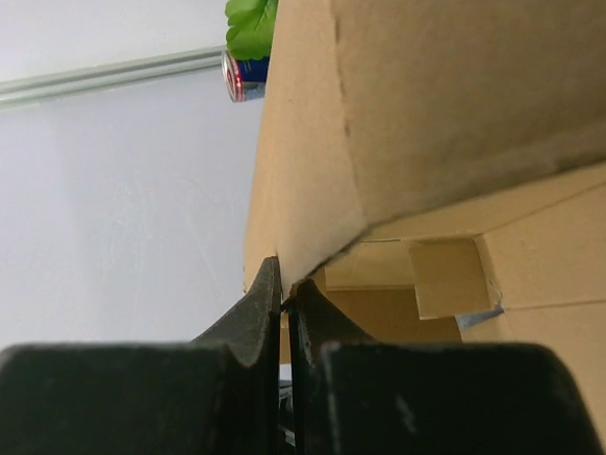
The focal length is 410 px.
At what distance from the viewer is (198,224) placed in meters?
0.706

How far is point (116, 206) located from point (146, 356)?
2.360ft

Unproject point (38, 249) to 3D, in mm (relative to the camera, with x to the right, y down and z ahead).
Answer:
(-432, 36, 646)

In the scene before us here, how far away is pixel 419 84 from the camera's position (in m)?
0.079

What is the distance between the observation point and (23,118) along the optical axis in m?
0.674

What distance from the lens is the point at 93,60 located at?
2.190 feet

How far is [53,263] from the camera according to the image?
2.125 feet

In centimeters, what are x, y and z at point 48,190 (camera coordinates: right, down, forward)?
(-42.7, -6.3, 66.4)

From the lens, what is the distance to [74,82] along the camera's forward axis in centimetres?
68.3

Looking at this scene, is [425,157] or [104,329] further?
[104,329]

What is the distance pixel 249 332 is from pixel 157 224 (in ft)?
2.142

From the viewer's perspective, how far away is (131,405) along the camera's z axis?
31mm

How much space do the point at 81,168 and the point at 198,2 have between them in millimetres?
335

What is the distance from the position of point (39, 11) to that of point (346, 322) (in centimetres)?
66.0

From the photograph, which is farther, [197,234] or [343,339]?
[197,234]

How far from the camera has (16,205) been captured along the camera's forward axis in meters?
0.650

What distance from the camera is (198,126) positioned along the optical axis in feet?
2.415

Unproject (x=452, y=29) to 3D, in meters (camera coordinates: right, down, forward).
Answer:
(0.029, -0.038, 0.077)

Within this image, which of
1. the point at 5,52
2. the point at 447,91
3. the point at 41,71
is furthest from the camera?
the point at 41,71

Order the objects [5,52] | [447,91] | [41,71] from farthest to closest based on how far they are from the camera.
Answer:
[41,71] > [5,52] > [447,91]

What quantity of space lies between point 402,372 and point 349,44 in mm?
73

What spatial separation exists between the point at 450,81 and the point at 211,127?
709mm
